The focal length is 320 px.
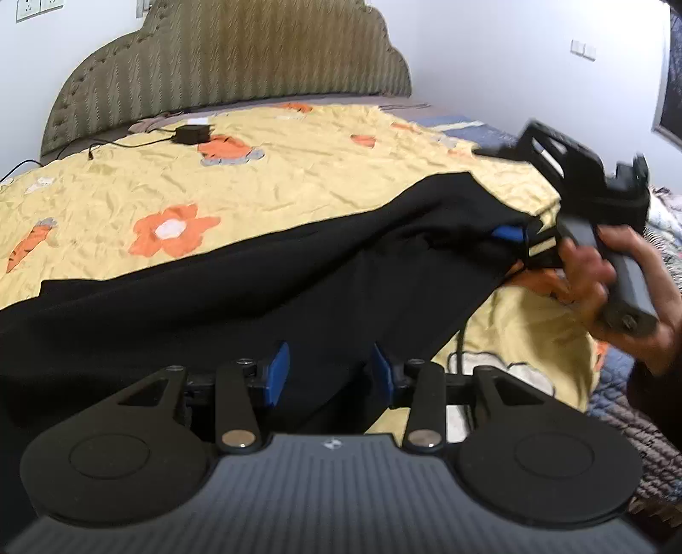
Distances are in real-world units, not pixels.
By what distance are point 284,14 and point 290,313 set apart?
139.2cm

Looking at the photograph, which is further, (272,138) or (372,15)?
(372,15)

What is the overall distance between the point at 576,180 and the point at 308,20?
1447mm

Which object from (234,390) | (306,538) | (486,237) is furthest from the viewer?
(486,237)

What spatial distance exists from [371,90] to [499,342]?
1872mm

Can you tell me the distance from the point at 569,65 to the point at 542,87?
0.888 ft

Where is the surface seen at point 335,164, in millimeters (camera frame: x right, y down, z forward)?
(4, -152, 459)

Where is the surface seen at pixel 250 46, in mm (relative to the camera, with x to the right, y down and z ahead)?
(-326, -877, 1017)

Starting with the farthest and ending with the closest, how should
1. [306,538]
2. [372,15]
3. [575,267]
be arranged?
1. [372,15]
2. [575,267]
3. [306,538]

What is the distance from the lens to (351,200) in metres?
0.367

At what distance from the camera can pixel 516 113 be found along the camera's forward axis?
1.642 m

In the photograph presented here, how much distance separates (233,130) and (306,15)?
99.4cm

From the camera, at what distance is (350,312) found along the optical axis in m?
0.196

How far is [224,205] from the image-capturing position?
1.083ft

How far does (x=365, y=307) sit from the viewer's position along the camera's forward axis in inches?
7.95

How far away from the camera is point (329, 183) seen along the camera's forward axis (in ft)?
1.312

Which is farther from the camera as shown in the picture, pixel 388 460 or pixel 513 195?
pixel 513 195

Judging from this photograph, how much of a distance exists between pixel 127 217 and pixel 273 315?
23.6 centimetres

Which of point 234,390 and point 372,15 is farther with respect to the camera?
point 372,15

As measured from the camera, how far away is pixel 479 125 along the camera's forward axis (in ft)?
4.534

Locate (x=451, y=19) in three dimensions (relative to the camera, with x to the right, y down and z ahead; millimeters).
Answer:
(818, -1707, 1584)

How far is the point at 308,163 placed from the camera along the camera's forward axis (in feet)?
1.486

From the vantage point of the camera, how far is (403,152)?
1.823 ft
